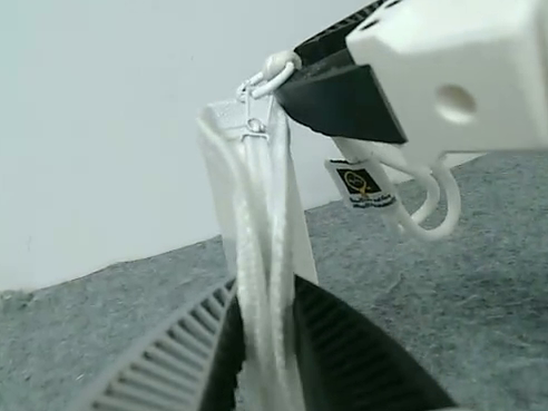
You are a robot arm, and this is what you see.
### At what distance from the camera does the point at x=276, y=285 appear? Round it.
5 inches

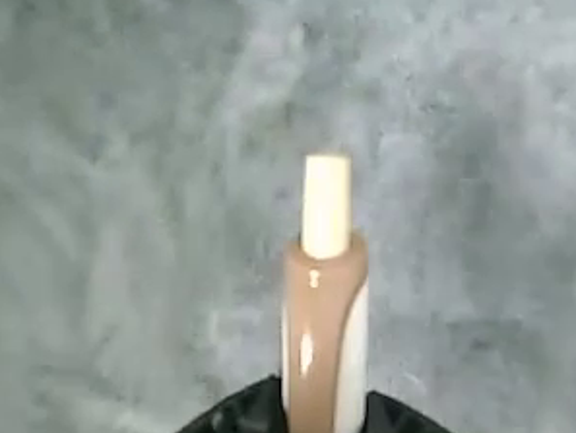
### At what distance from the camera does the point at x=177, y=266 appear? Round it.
6 inches

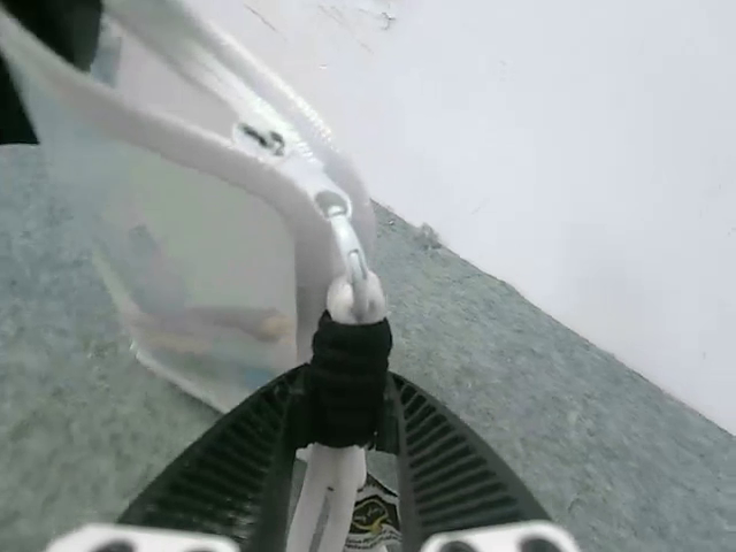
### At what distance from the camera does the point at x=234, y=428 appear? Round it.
4 inches

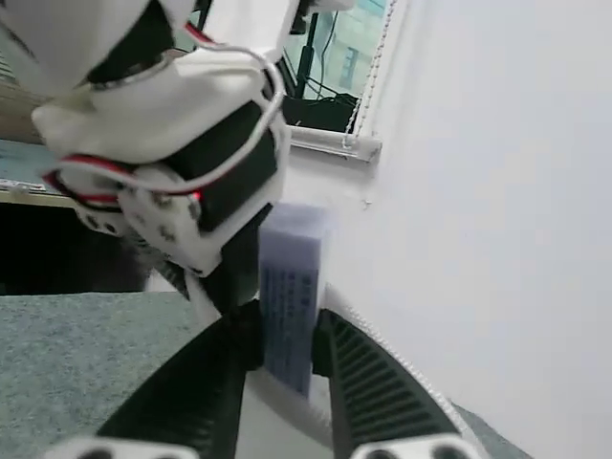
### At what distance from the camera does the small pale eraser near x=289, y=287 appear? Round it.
5 inches

